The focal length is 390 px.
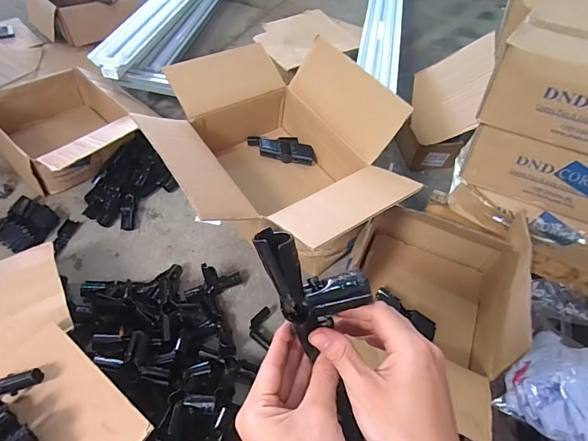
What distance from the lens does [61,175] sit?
38.45 inches

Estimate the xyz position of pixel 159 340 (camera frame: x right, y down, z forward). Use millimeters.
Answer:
(-258, 229, 739)

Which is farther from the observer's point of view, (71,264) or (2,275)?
(71,264)

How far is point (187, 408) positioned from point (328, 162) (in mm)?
609

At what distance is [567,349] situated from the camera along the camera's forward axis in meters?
0.773

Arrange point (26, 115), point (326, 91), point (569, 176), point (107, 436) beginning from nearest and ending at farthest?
1. point (107, 436)
2. point (569, 176)
3. point (326, 91)
4. point (26, 115)

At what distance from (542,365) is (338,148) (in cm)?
57.1

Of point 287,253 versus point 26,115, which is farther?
point 26,115

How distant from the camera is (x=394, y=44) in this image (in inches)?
50.53

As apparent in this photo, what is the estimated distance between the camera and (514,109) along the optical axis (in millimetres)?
665

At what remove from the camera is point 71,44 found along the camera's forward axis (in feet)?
4.762

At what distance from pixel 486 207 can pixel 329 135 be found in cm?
36.3

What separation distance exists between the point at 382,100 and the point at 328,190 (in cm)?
20.1

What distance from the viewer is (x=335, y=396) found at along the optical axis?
0.307 m

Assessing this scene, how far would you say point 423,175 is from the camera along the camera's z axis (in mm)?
1207

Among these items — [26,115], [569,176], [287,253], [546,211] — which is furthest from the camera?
[26,115]

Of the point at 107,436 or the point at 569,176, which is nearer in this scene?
the point at 107,436

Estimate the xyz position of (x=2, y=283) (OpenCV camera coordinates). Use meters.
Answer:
(-0.537, 0.116, 0.697)

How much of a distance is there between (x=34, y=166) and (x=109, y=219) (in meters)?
0.222

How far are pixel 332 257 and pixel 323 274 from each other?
0.047m

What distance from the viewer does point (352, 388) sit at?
30.3 cm

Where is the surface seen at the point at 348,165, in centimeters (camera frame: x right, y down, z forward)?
(12.1, -12.4, 89.9)

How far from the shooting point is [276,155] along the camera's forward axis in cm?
97.5
